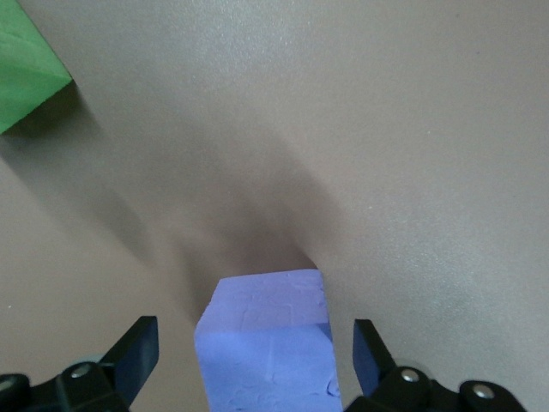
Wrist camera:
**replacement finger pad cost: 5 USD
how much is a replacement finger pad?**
5 USD

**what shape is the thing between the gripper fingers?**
Roughly a cube, boxy with flat faces

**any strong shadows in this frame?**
Yes, there are soft dark shadows on the surface next to the objects.

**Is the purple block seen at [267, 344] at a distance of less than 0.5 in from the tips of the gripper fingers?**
No.

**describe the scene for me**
A bluish-purple block sits between two black gripper fingers at the bottom of the view. Part of a green object is visible in the top left corner. The rest is a plain greyish-beige surface with some soft shadows.

